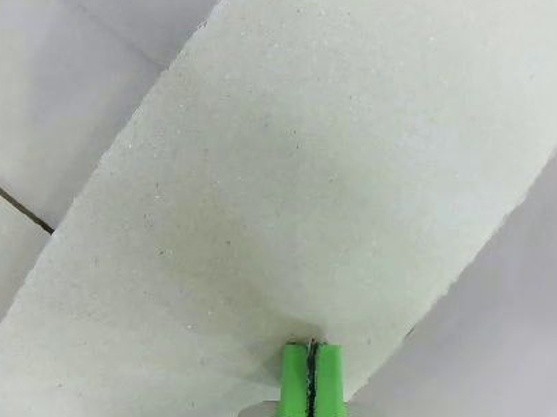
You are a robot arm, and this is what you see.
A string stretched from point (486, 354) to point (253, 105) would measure 21 cm.
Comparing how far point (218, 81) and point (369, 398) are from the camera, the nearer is point (218, 81).
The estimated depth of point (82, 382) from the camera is 13 cm.
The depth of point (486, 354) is 26 cm.
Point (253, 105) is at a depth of 12 cm.
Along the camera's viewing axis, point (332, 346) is 14 cm out.
